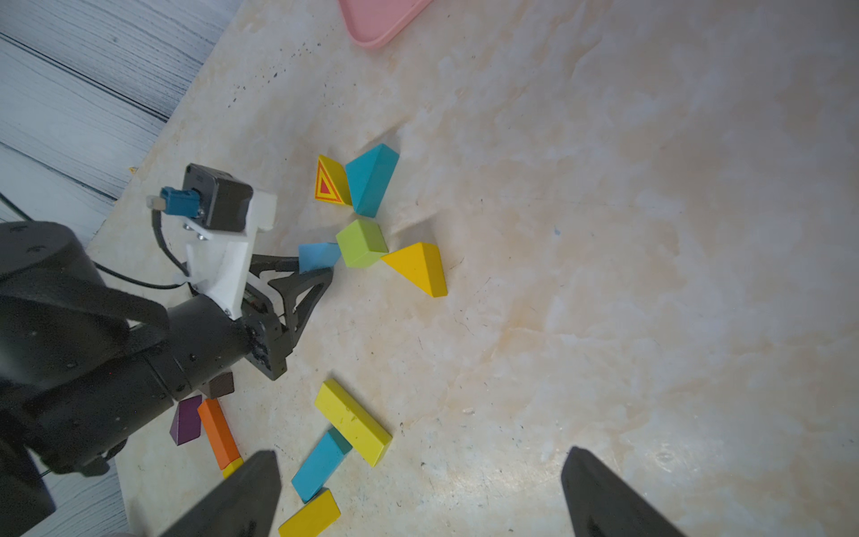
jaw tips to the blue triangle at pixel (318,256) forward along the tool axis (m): 0.212
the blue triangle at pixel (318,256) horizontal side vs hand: left
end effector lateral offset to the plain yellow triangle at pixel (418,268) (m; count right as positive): -0.006
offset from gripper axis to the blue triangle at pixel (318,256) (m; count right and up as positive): [-0.105, -0.021]
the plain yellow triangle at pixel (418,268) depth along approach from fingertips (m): 0.151
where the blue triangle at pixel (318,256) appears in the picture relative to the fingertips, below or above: above
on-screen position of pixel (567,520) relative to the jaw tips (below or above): below
